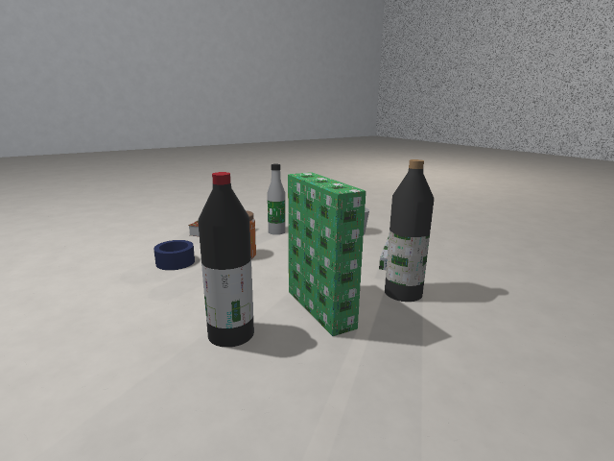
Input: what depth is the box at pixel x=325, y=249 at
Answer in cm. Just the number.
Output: 70.7
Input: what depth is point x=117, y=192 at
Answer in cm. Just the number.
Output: 184.3
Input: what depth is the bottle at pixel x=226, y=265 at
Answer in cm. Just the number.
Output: 64.6
